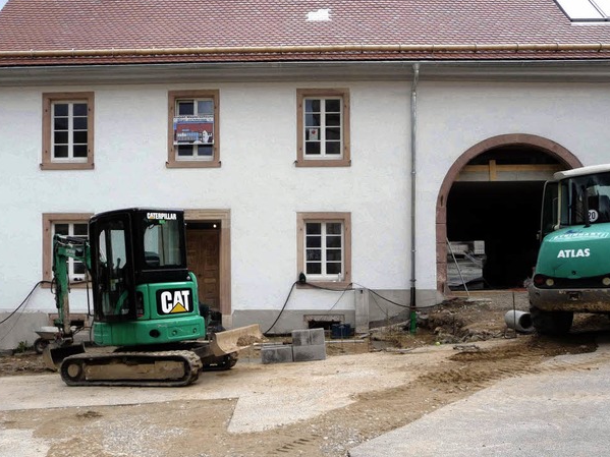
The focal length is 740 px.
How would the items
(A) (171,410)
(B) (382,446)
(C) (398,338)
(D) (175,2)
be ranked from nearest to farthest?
1. (B) (382,446)
2. (A) (171,410)
3. (C) (398,338)
4. (D) (175,2)

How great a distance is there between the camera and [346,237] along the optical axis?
1623cm

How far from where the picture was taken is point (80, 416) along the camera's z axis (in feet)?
27.5

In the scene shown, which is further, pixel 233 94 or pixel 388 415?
pixel 233 94

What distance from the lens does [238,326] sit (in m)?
16.3

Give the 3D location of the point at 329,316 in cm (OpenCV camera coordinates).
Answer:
(54, 193, 1622)

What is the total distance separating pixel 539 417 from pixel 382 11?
44.5 ft

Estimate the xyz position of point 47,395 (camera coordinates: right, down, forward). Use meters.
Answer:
(-3.51, 2.28, 10.08)

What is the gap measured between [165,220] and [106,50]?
750 cm

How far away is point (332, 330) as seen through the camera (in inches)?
625

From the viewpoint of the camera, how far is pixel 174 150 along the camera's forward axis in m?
16.6

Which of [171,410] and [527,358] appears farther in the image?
[527,358]

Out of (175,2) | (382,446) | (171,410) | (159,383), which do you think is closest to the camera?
(382,446)

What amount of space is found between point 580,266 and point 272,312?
7.58 m

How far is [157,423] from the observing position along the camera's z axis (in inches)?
308

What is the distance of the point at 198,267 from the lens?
1728 centimetres

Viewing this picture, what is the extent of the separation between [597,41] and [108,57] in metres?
11.1

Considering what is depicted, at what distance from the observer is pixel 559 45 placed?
52.6ft

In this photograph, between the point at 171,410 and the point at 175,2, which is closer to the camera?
the point at 171,410

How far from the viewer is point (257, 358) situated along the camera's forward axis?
13.5m

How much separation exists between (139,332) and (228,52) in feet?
26.8

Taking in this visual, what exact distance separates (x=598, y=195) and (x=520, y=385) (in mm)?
3816

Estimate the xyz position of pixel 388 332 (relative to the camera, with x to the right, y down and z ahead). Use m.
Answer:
(1.78, 2.22, 15.69)
